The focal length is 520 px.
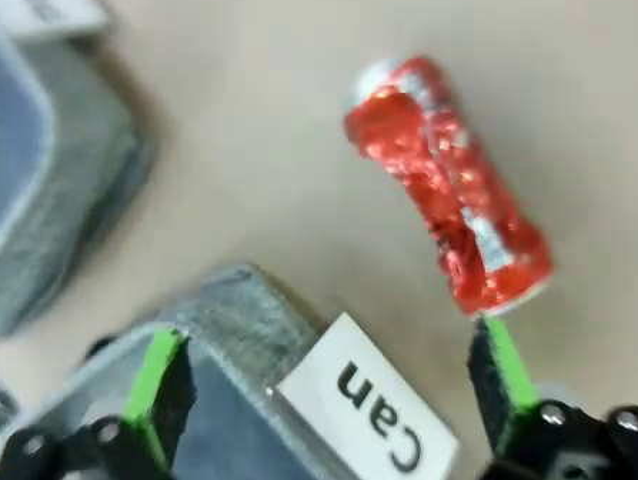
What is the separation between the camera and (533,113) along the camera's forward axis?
25.2 centimetres

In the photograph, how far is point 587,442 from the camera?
9.6 cm

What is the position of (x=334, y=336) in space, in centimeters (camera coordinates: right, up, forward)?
(0.8, -5.1, 27.5)

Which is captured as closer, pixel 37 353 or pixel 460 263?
pixel 460 263

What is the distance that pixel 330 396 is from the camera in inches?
9.91

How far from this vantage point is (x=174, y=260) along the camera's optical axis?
1.044 feet

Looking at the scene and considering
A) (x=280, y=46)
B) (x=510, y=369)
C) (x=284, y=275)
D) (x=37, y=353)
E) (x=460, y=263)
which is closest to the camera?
(x=510, y=369)

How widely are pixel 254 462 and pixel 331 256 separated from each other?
0.16 meters

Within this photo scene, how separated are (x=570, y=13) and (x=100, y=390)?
12.73 inches

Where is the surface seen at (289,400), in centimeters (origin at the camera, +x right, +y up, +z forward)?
(-1.4, -7.5, 23.4)

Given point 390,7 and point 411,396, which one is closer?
point 390,7

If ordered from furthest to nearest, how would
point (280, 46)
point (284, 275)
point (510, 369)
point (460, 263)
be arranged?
point (284, 275)
point (280, 46)
point (460, 263)
point (510, 369)

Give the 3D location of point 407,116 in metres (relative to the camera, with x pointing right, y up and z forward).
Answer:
(0.039, 0.054, 0.224)

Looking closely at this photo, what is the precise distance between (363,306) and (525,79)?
0.507 ft

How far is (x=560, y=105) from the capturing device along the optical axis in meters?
0.25

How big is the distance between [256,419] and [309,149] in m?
0.17

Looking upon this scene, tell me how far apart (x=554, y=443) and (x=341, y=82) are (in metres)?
0.22

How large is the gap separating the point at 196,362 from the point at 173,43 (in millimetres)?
199

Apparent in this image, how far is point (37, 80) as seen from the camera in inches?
8.63

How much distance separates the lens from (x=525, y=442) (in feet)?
0.32

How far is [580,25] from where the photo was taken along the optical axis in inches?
9.25

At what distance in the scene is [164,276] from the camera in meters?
0.32
